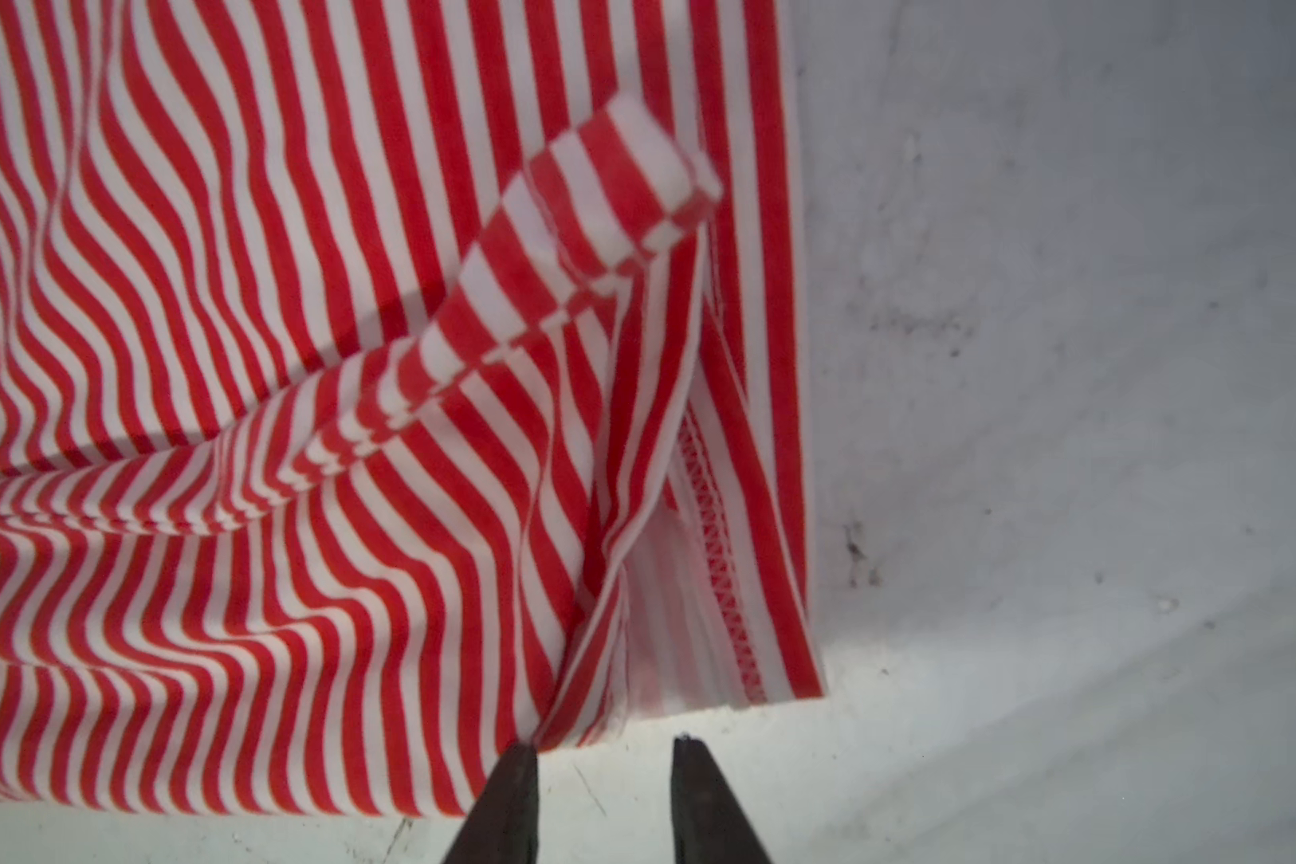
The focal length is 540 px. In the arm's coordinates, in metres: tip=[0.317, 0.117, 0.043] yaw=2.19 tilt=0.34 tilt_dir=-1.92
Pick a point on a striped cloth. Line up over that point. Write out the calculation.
Striped cloth: at (324, 347)
Where the gripper would land: (614, 691)
Gap right in the picture ≈ -0.062 m
Gap up in the picture ≈ 0.069 m
Picture right, in the arm's axes = (cos(yaw), sin(yaw)) = (cos(2.19), sin(2.19)) = (-0.580, 0.814)
Picture up, in the arm's axes = (-sin(yaw), cos(yaw)) = (-0.814, -0.580)
Move = gap right * picture right + gap up * picture up = -0.062 * (-0.580, 0.814) + 0.069 * (-0.814, -0.580) = (-0.020, -0.090) m
New position = tip + move = (0.317, 0.117) + (-0.020, -0.090) = (0.297, 0.027) m
Length of the move = sqrt((-0.020)^2 + (-0.090)^2) = 0.092 m
Lined up before moving (within 0.02 m)? 0.092 >= 0.02, so no
